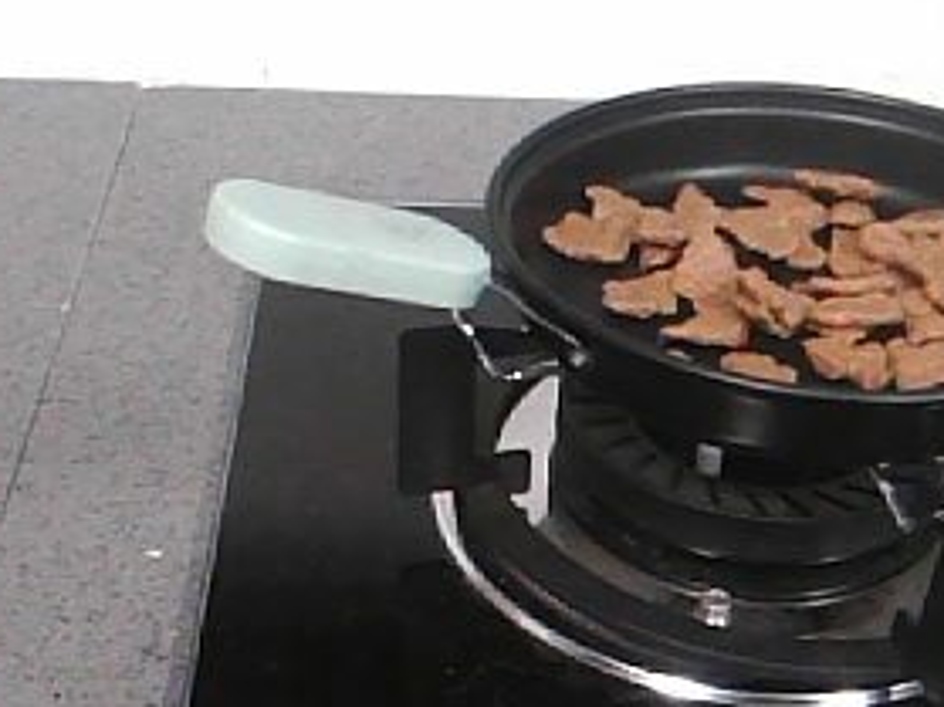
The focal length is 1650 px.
Longest side of the pale green handle — how long in mm? 61 mm
Compute the depth of the pan in camera coordinates. (Unit: mm) 477 mm
